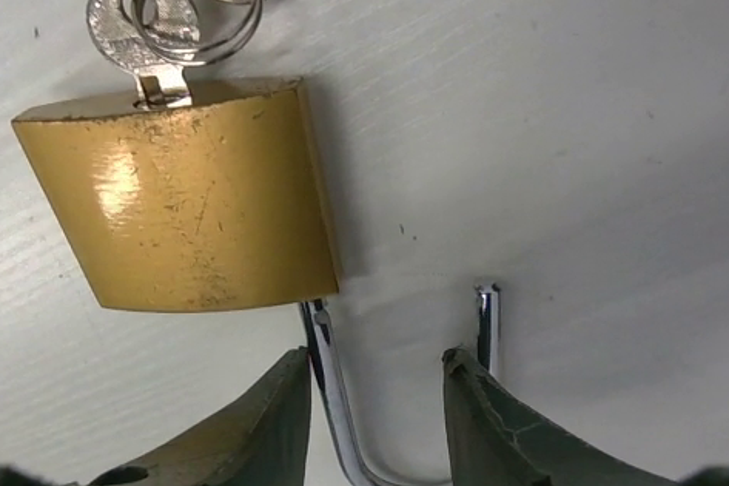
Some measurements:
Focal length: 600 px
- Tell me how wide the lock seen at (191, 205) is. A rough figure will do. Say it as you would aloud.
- Fifty-five millimetres
